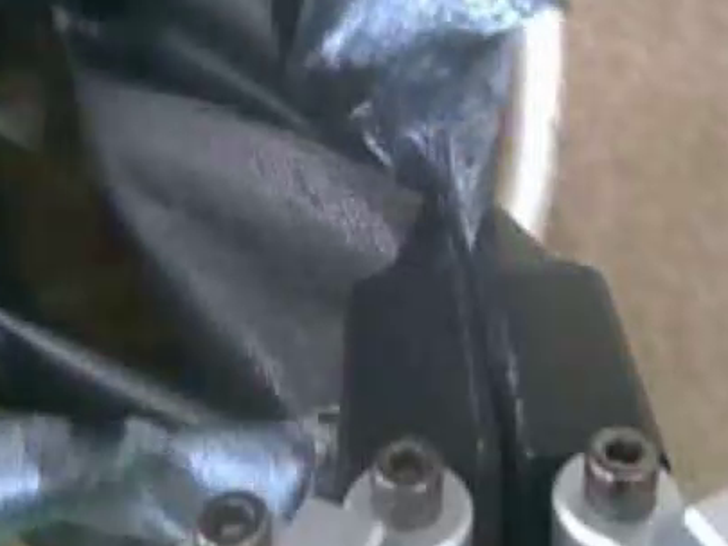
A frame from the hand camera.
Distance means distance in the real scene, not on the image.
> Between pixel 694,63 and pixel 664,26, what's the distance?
2.8 cm.
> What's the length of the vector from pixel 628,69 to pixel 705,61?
4.5 cm.
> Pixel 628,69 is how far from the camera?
52.6 cm.
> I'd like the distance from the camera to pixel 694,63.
51.1 cm.
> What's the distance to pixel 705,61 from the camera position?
50.9 cm.
